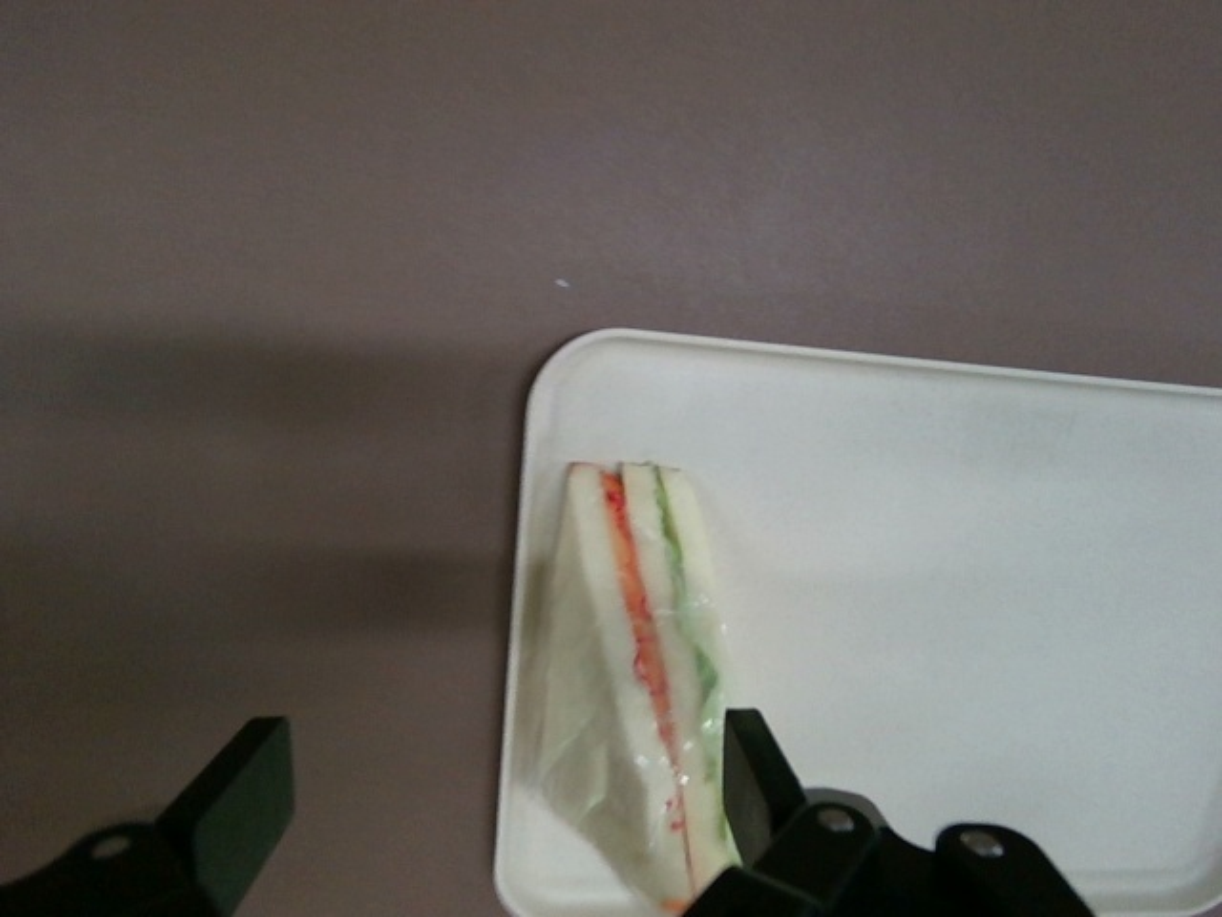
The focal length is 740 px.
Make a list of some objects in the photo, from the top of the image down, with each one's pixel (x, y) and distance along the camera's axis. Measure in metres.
1. white tray: [949, 593], 0.325 m
2. wrapped sandwich: [632, 711], 0.239 m

